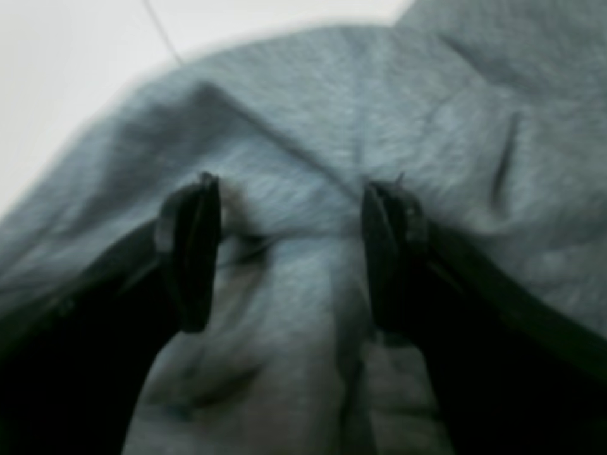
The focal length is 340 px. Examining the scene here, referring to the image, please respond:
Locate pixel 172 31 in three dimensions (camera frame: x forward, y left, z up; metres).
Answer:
(0.204, 0.078, 0.117)

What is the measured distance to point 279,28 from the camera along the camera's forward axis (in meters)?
0.193

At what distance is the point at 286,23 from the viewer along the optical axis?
0.635ft

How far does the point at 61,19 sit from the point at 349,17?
18.4cm

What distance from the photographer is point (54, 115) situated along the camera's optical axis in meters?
0.199

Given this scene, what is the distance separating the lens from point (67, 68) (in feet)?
0.676

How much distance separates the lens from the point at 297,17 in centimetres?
19.3

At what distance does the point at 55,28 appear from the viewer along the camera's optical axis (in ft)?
0.706

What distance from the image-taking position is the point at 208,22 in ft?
0.663

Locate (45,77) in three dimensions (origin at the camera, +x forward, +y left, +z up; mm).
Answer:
(206, 159, 92)

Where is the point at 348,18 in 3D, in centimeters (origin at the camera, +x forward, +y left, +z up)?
(19.0, -2.4, 11.5)

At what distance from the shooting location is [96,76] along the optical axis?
202 millimetres

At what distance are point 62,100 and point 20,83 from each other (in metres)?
0.035

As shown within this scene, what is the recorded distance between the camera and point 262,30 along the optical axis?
0.194 metres
